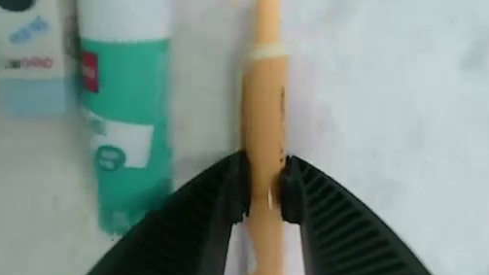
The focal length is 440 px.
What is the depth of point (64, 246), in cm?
14.6
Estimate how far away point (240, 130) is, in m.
0.133
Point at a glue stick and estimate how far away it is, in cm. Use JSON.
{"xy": [124, 107], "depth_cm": 11.1}
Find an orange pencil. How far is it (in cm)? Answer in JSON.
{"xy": [263, 78], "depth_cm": 12.3}
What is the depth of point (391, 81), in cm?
12.7
